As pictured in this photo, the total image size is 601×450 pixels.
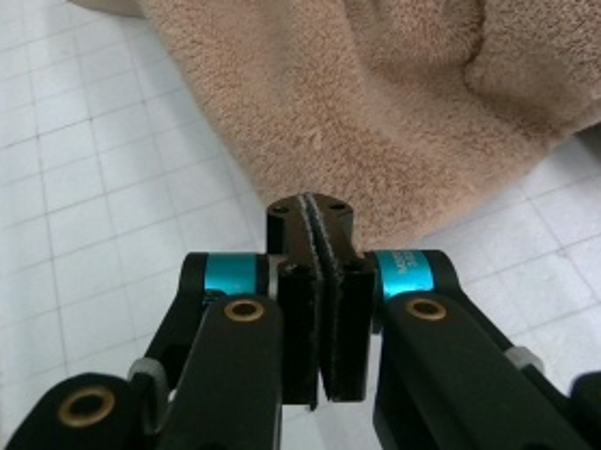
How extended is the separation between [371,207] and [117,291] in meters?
0.09

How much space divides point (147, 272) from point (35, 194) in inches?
2.36

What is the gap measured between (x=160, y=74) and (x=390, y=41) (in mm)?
98

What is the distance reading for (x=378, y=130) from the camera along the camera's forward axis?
6.54 inches

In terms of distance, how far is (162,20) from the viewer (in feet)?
0.55

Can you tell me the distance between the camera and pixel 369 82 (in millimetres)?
175

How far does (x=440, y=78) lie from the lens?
0.18 meters

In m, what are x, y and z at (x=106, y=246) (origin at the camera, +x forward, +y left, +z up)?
(0.164, 0.070, -0.008)

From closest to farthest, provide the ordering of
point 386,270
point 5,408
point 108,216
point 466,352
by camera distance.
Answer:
point 466,352 < point 386,270 < point 5,408 < point 108,216

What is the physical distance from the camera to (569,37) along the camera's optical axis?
14.6 cm

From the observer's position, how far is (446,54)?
169 millimetres

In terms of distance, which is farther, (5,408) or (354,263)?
(5,408)

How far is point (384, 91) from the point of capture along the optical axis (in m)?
0.18

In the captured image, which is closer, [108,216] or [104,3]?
[108,216]

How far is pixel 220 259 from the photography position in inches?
3.47

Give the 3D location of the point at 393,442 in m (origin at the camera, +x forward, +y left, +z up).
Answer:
(0.076, -0.014, -0.035)

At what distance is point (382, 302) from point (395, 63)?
117 millimetres

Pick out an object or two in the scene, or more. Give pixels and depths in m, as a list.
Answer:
- towel [401, 57]: 0.171 m
